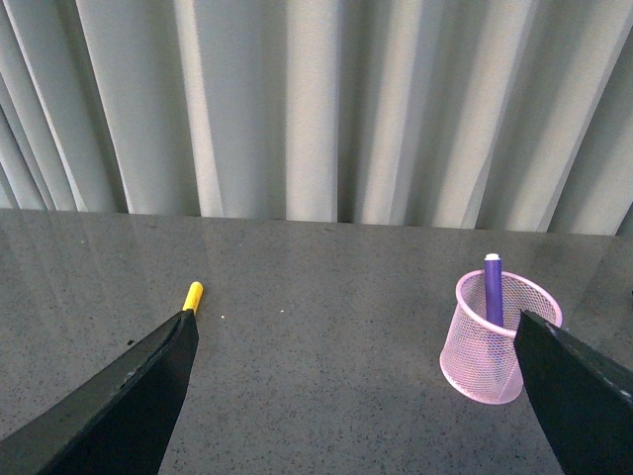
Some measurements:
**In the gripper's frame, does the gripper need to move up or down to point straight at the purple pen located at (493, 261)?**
down

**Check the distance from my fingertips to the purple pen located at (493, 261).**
0.310m

